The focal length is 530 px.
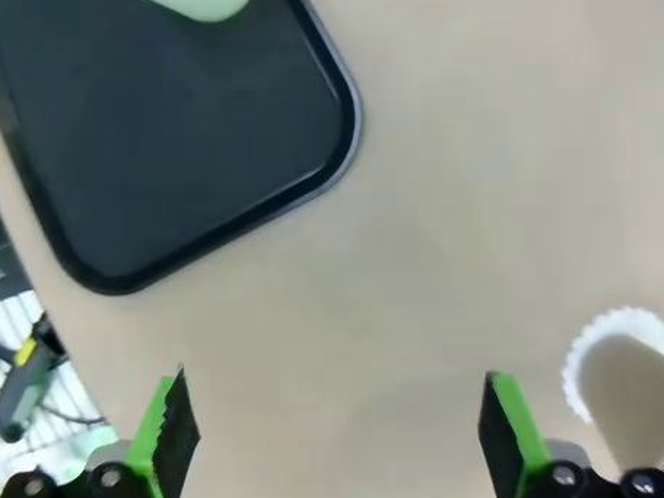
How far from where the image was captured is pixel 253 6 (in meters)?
0.344

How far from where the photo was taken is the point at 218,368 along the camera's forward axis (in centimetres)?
39.6

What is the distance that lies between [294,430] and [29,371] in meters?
0.350

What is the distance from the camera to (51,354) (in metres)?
0.532

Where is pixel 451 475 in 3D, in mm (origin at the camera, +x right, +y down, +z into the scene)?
(96, 182, 392)

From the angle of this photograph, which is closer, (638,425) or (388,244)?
(638,425)

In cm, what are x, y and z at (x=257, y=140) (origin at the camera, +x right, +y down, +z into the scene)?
(-5.1, -7.4, 35.6)

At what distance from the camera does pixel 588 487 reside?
8.8 cm

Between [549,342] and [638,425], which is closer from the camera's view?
[638,425]

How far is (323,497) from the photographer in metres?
0.407

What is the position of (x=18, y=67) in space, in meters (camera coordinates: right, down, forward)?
(-0.261, -0.149, 0.368)

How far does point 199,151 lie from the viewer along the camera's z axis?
1.189 ft

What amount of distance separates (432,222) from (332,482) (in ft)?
0.734

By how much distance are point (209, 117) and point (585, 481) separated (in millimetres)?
332

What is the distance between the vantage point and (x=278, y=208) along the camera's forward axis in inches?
14.23

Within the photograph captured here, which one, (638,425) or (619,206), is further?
(619,206)

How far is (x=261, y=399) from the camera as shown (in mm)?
397

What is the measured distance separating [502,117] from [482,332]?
153 mm

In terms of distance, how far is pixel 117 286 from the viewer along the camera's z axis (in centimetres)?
38.2

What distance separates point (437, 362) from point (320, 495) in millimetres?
152

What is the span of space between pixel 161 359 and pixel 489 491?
0.287 meters
